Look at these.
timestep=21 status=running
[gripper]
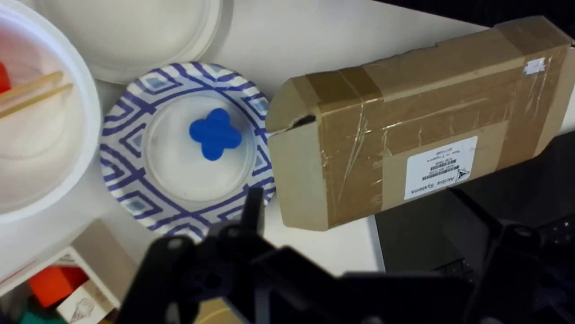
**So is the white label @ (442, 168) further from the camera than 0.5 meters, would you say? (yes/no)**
no

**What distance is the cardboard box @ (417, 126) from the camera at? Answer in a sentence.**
I'd say 0.282 meters.

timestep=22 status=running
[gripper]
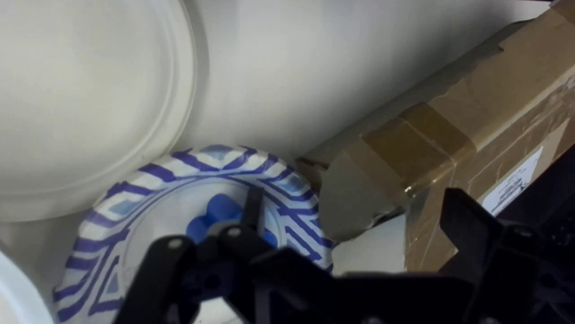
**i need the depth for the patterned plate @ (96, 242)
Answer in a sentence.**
That's 0.157 meters.

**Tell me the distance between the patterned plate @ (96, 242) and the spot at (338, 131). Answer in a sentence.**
I'd say 0.173 meters.

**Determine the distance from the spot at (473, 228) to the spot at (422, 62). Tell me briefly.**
Looks like 0.190 meters.

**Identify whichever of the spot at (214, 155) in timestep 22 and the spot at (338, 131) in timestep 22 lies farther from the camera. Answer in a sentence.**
The spot at (338, 131) in timestep 22 is more distant.

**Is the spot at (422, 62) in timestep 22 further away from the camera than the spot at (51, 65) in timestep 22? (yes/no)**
yes

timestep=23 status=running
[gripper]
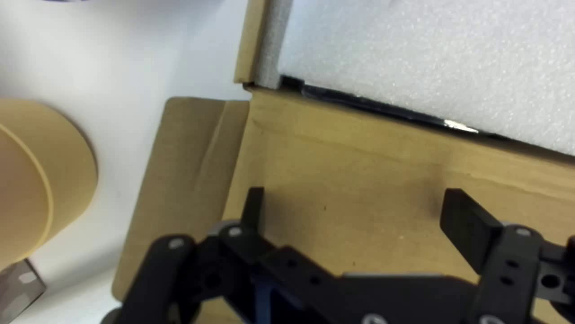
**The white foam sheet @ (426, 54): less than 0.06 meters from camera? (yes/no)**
no

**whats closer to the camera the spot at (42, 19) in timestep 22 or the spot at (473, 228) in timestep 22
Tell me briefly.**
the spot at (473, 228) in timestep 22

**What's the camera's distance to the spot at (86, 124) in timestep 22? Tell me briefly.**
Close to 0.174 meters.

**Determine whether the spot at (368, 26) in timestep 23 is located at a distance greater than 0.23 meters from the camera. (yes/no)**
no

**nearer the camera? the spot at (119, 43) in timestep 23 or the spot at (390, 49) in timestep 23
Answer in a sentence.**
That's the spot at (390, 49) in timestep 23.

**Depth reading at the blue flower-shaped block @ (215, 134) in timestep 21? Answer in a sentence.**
It's roughly 0.278 meters from the lens.

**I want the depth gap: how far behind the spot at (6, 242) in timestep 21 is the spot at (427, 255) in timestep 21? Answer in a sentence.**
It's 0.108 meters deeper.

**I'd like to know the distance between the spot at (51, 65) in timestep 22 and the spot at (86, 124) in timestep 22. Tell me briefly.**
0.032 meters

